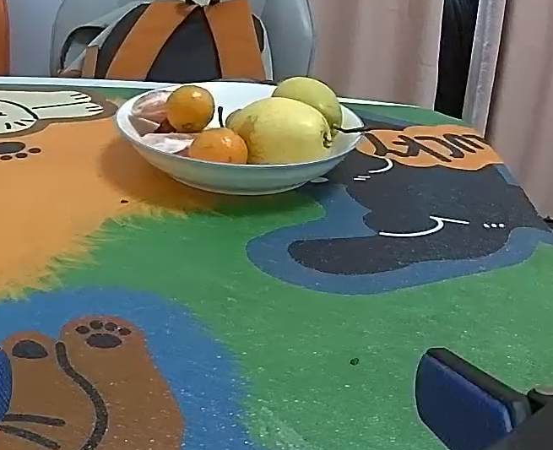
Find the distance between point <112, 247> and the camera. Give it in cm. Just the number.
39.4
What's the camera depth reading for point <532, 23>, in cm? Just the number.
167.3
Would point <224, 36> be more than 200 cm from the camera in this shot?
No
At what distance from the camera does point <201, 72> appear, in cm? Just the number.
93.6
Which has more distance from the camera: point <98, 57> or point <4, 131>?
point <98, 57>
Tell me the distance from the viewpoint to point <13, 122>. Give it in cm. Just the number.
58.3
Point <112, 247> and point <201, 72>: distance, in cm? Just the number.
59.6
